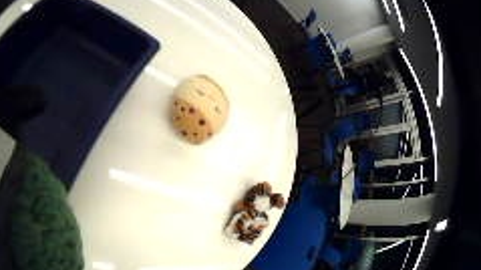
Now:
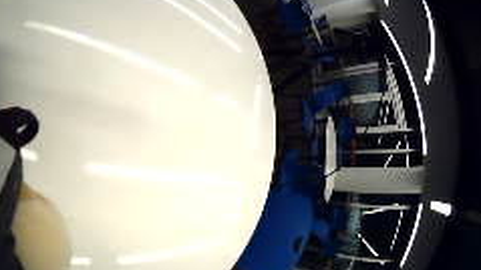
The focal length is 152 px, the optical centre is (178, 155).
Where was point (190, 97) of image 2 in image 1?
[241, 115]
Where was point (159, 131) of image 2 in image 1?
[224, 132]
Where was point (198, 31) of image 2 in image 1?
[246, 73]
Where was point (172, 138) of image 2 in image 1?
[230, 137]
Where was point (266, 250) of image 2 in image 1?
[282, 255]
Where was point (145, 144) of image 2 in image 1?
[217, 137]
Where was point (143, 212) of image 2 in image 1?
[211, 178]
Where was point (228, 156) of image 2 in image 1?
[261, 156]
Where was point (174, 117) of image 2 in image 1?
[232, 125]
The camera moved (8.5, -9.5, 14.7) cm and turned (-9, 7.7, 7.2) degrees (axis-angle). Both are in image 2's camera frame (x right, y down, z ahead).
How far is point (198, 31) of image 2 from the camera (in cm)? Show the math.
Same point in image 1: (246, 73)
Lens distortion: too large to triangulate
Depth: about 25.2 cm
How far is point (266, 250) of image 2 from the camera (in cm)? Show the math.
Same point in image 1: (282, 255)
Lens distortion: too large to triangulate
Depth: about 53.9 cm
